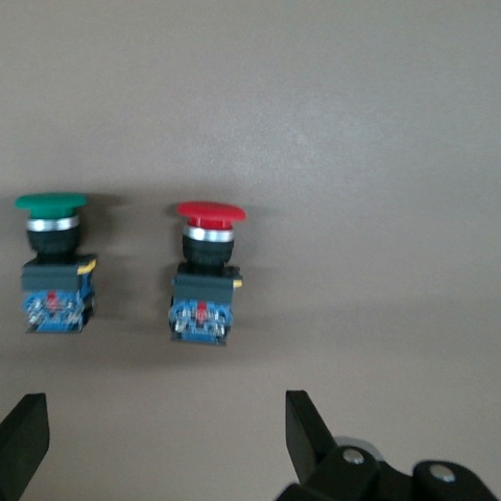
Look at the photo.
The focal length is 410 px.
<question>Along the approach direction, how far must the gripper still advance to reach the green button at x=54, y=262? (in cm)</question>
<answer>about 7.4 cm</answer>
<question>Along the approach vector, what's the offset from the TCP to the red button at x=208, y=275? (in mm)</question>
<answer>about 70 mm</answer>
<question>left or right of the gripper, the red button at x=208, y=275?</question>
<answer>right</answer>
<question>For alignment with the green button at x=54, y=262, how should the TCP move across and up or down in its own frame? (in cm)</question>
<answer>left: 6.8 cm and up: 4.6 cm</answer>
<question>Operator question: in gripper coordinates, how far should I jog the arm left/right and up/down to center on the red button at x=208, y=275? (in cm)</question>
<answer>right: 2.0 cm and up: 3.9 cm</answer>
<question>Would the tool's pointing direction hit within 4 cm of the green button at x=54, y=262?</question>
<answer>no</answer>
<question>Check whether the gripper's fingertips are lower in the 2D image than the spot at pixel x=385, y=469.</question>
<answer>no</answer>
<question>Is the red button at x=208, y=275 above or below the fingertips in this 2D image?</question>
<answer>above</answer>
